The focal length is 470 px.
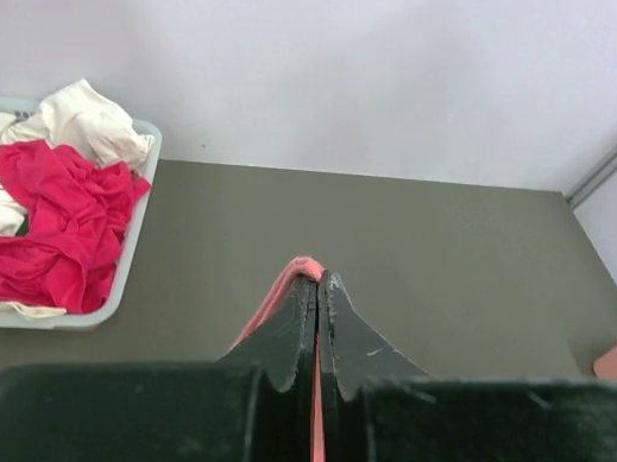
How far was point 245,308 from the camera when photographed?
2.269ft

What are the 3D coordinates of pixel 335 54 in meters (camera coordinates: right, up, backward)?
(0.042, 0.269, -0.699)

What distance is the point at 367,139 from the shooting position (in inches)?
33.78

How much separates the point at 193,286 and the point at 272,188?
248 millimetres

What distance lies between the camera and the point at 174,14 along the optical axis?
615 mm

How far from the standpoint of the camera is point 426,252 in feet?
2.793

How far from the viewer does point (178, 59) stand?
0.671 metres

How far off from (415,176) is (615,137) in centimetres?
42.6

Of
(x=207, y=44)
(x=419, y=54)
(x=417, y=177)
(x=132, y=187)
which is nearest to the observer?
(x=132, y=187)

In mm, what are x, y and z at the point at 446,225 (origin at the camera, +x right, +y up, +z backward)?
(272, 12, -910)

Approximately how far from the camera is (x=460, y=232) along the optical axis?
0.908m

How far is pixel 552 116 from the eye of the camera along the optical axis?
87.5cm

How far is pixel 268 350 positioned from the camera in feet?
0.279

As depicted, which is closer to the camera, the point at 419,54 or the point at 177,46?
the point at 177,46

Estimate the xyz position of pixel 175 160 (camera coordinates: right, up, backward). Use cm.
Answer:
(-23.7, 12.5, -82.9)

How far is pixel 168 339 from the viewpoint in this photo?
2.085 feet

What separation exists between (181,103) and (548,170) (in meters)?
0.787

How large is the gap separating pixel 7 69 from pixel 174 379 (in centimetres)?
77.5

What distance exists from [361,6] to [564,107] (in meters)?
0.469

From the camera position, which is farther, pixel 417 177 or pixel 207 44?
pixel 417 177

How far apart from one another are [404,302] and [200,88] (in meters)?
0.476

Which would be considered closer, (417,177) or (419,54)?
(419,54)

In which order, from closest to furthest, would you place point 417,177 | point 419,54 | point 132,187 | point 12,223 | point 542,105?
point 12,223, point 132,187, point 419,54, point 542,105, point 417,177
